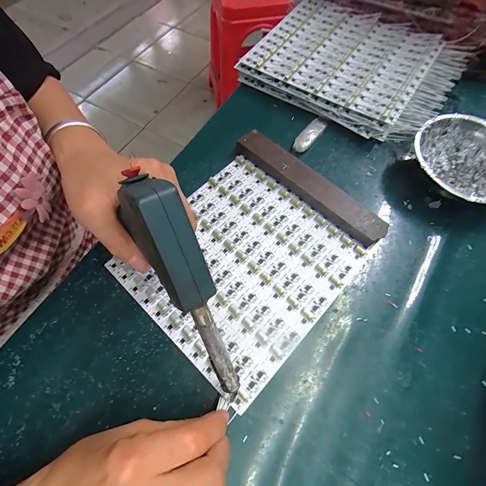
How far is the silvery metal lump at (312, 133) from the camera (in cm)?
35.9
